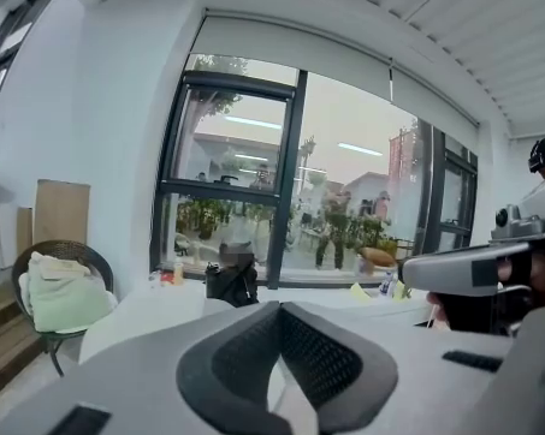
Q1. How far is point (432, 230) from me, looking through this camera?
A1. approximately 161.5 centimetres

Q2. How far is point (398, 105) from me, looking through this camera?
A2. approximately 129.9 centimetres

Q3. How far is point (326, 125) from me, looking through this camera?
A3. approximately 133.0 centimetres

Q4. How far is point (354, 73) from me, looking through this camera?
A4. approximately 120.7 centimetres

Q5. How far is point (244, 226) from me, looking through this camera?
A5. approximately 139.4 centimetres

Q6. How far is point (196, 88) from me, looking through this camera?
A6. approximately 115.1 centimetres

